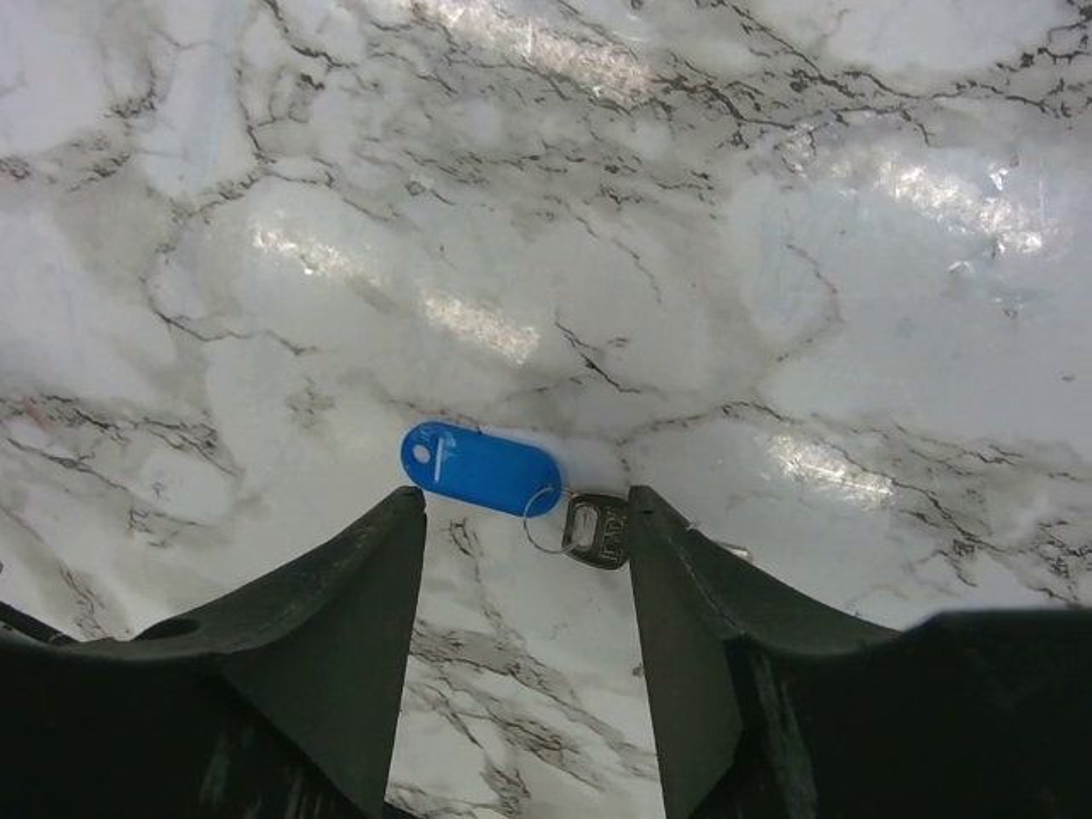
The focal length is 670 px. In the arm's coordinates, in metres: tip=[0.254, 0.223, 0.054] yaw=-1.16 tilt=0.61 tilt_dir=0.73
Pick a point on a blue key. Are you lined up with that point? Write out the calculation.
Blue key: at (464, 464)
Going straight down, the gripper lands at: (560, 441)
Error right in the image ~ -0.027 m
Error up in the image ~ -0.007 m
Image right, in the arm's axes = (cos(yaw), sin(yaw)) = (cos(-1.16), sin(-1.16)) = (0.399, -0.917)
Image up, in the arm's axes = (-sin(yaw), cos(yaw)) = (0.917, 0.399)
Move = error right * image right + error up * image up = -0.027 * (0.399, -0.917) + (-0.007) * (0.917, 0.399) = (-0.017, 0.022) m
Goal = tip + move = (0.254, 0.223) + (-0.017, 0.022) = (0.237, 0.245) m
Distance to move = sqrt((-0.017)**2 + 0.022**2) = 0.028 m
Lined up (within 0.02 m)? 0.028 >= 0.02, so no
